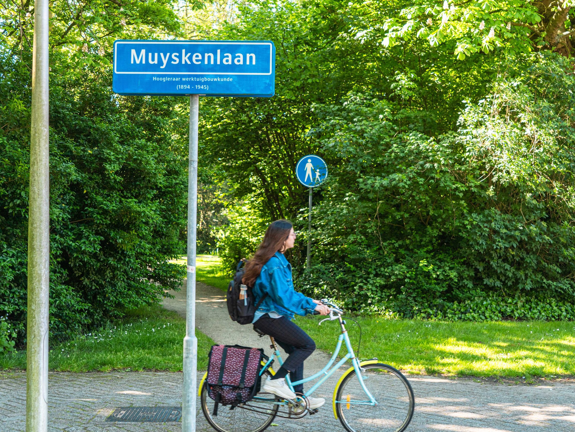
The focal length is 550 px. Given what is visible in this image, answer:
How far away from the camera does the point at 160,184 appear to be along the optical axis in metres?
8.85

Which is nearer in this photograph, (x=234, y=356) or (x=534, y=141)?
(x=234, y=356)

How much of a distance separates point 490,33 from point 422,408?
692 centimetres

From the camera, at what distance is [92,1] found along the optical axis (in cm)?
926

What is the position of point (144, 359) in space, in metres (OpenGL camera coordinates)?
(-1.73, -1.73, -6.65)

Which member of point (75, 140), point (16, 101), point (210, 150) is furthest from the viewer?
point (210, 150)

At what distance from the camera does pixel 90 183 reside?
8094 millimetres

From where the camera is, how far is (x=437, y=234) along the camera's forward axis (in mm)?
10746

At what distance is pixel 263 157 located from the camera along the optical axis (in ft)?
48.1

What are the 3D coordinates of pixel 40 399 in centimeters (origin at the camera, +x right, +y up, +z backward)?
(-158, -118, -354)

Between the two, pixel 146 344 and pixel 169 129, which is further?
pixel 169 129

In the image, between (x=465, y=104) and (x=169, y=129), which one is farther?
(x=465, y=104)

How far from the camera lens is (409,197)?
34.2 ft

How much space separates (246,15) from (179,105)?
15.0 ft

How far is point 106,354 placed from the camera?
22.4 ft

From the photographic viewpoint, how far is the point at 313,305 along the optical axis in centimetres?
411

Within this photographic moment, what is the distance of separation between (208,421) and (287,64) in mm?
9782

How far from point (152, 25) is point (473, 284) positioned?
8.94 m

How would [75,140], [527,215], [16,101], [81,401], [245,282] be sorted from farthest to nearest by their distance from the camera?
[527,215]
[75,140]
[16,101]
[81,401]
[245,282]

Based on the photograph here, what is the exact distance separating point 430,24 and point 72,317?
8369 mm

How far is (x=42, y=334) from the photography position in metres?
3.49

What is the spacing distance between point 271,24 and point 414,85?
4444mm

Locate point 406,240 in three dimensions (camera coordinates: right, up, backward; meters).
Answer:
(2.42, -0.50, -11.05)
